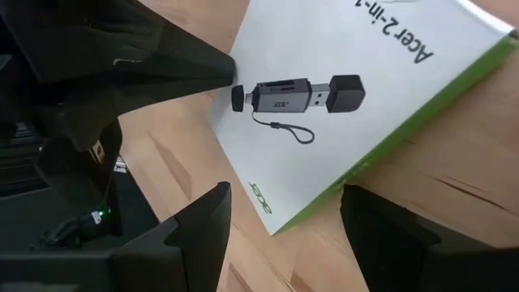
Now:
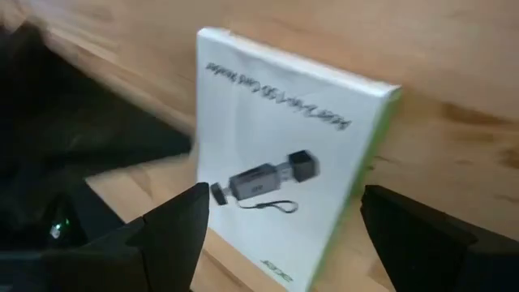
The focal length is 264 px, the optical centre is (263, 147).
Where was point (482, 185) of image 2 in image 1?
out of view
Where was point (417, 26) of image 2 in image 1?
out of view
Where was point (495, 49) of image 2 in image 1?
out of view
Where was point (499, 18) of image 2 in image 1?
out of view
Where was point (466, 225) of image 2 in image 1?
on the gripper
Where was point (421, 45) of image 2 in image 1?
out of view
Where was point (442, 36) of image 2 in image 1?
out of view
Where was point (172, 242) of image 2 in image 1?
on the gripper
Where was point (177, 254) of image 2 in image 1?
on the gripper
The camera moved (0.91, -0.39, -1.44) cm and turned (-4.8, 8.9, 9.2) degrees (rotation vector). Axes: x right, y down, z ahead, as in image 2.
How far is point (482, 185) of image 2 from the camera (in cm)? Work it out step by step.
In image 1: out of view, so can't triangulate
Estimated depth ≈ 8.3 cm
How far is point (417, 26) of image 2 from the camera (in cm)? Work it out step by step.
In image 1: out of view, so can't triangulate
Estimated depth ≈ 7.8 cm
